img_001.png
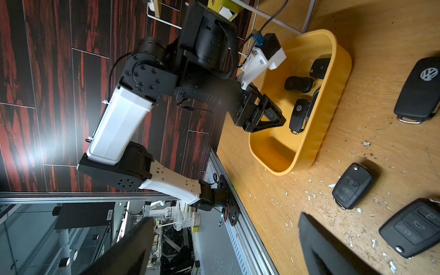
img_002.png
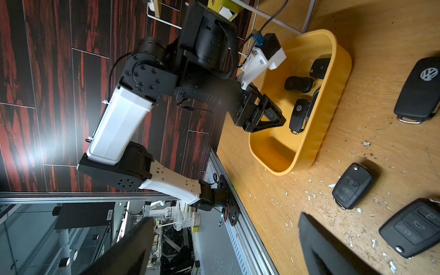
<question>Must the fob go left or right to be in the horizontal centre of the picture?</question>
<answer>left</answer>
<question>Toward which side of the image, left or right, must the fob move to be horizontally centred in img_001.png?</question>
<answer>left</answer>
